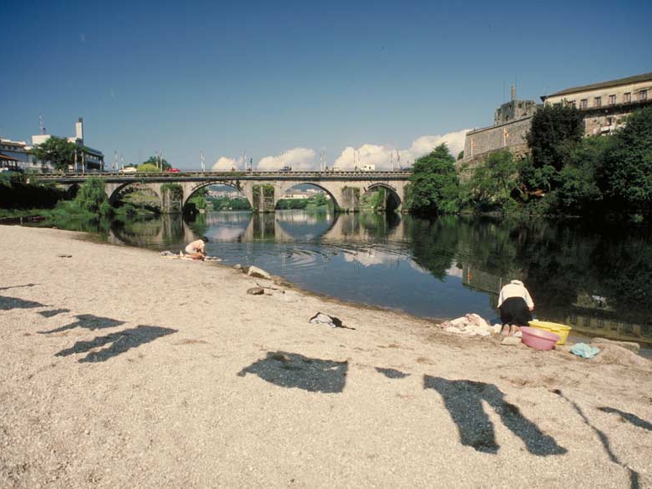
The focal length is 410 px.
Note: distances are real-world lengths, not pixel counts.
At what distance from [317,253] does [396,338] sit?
58.5 ft

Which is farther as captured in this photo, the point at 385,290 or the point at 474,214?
the point at 474,214

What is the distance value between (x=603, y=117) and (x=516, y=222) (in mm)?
25589

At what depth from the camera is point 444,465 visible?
428cm

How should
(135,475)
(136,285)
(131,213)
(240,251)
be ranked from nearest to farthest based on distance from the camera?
(135,475), (136,285), (240,251), (131,213)

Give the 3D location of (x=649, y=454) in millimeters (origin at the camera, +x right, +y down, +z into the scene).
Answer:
(3659, 2382, 4502)

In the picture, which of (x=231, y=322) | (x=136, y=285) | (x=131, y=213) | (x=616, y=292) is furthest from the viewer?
(x=131, y=213)

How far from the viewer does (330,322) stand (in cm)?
976

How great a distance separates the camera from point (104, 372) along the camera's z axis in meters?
5.86

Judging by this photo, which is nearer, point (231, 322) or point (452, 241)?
point (231, 322)

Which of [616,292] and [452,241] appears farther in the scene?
[452,241]

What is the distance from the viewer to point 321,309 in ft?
39.3

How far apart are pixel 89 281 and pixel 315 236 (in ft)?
95.2

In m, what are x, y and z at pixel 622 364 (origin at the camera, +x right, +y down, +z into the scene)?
(5.83, 2.37, 7.84)

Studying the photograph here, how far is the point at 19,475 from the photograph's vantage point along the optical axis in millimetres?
3765

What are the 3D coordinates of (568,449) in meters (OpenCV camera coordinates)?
(2.77, 2.35, 4.57)

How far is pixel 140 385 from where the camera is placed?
219 inches

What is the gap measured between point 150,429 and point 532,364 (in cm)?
672

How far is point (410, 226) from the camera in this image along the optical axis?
49444 mm

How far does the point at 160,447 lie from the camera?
14.3 ft

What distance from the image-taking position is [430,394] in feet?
19.2

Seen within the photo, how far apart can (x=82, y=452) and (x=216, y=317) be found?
5142mm

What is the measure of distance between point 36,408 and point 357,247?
26139 millimetres
